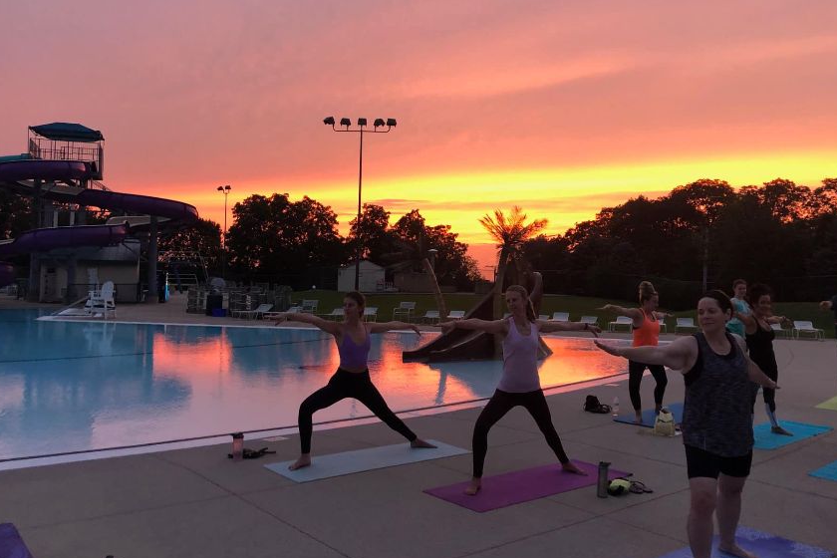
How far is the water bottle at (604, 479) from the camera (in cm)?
628.1
